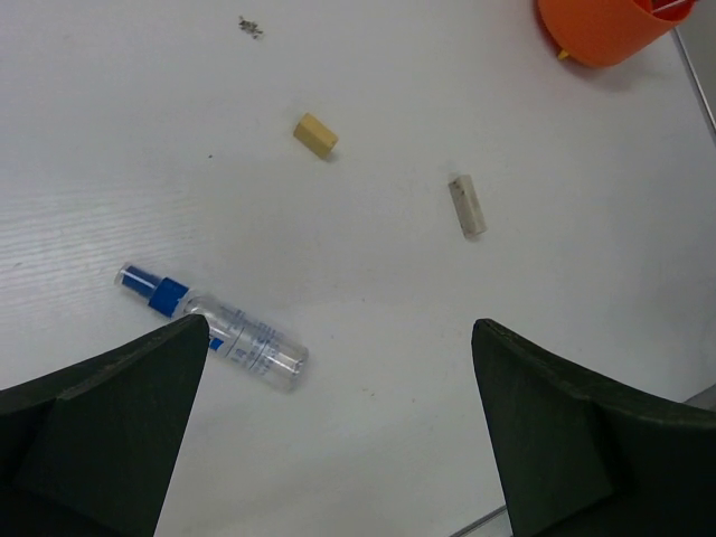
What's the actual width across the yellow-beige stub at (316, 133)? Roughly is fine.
22 millimeters

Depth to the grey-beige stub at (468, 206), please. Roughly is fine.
387 millimeters

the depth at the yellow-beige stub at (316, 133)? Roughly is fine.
341 millimeters

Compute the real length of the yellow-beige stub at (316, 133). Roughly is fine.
33 millimeters

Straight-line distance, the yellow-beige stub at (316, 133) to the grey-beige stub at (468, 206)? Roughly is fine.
147 millimeters

